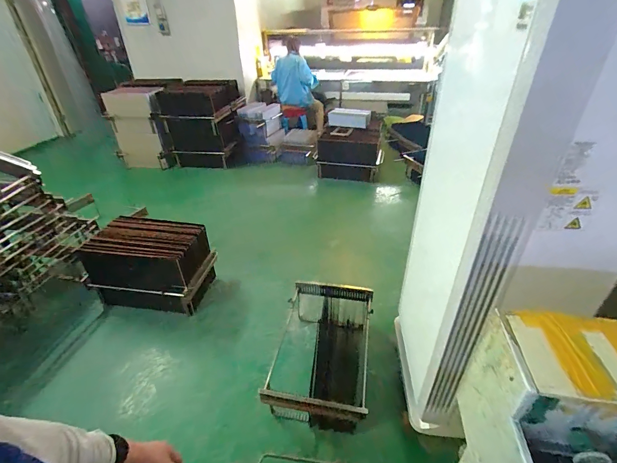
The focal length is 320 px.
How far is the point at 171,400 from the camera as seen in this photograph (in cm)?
159.4

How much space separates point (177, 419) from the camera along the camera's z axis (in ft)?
4.973

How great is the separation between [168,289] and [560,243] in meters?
1.825

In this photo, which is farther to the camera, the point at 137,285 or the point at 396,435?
the point at 137,285

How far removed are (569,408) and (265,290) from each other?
1.718 meters

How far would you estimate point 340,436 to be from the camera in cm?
141.4

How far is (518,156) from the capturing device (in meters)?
0.698

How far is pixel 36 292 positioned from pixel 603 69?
2.621 meters

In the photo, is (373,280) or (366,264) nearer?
(373,280)

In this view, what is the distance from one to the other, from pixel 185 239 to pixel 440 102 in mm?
1532

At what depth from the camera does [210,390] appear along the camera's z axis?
1615 millimetres

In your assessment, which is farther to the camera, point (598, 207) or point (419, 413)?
point (419, 413)

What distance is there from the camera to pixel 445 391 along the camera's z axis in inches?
45.31

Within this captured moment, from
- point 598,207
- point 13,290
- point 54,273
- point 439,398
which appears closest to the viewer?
point 598,207

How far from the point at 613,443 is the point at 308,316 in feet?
5.511

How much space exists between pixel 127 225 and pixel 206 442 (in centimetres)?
131.5

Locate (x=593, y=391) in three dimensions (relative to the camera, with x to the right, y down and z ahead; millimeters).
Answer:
(364, 204, 412)

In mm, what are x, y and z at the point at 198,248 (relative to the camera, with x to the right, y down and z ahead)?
(-637, 100, 1873)

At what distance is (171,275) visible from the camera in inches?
74.10

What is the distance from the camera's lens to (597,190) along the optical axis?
2.264 feet

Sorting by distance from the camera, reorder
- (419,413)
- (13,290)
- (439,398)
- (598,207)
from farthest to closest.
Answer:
1. (13,290)
2. (419,413)
3. (439,398)
4. (598,207)

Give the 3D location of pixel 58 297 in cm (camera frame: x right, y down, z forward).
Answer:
(-152.0, 39.9, 196.8)

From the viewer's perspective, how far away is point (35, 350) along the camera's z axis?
1.864 m
